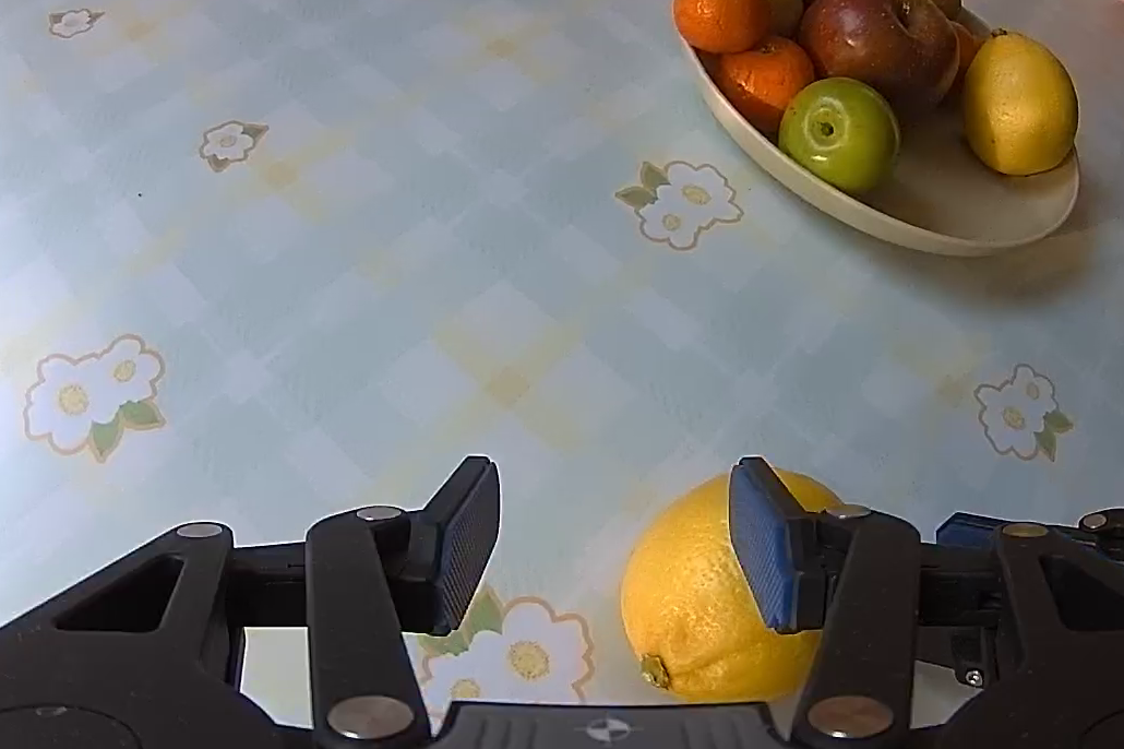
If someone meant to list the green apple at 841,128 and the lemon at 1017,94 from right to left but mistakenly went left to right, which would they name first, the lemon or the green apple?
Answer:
the green apple
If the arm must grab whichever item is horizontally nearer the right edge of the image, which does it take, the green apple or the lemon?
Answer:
the lemon
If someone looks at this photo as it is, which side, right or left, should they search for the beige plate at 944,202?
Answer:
right
